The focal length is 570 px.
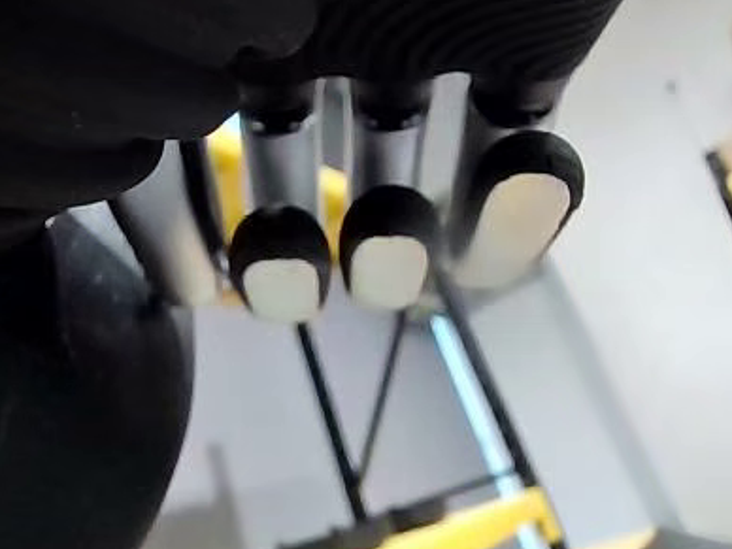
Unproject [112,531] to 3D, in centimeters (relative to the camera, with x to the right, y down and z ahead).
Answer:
(-4.9, 5.0, 10.5)

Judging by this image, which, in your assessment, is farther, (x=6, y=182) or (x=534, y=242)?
(x=534, y=242)

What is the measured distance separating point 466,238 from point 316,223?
0.101ft

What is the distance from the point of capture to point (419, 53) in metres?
0.086

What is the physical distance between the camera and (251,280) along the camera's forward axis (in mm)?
116

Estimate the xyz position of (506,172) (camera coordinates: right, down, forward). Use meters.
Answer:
(0.023, -0.017, 0.101)

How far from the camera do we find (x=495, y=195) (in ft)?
0.341

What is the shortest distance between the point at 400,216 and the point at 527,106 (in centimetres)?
3.0

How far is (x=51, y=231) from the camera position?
119mm

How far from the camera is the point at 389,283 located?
0.410ft

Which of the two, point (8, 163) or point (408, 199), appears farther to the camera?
point (408, 199)

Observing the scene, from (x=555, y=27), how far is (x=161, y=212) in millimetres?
69

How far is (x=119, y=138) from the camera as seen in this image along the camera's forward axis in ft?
0.211

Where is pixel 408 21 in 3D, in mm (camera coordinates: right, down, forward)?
(5, -34, 80)

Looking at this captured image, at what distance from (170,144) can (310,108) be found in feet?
0.095

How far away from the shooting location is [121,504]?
10.8 cm

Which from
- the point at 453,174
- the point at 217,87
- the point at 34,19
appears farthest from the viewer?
the point at 453,174

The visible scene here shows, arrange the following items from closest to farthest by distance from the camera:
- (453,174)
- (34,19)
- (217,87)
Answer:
(34,19) → (217,87) → (453,174)

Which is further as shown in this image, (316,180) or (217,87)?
(316,180)

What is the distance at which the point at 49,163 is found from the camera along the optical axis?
0.060m

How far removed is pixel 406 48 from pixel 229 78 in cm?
2.7

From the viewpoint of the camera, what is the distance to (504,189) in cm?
10.3

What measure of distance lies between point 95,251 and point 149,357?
2.8cm
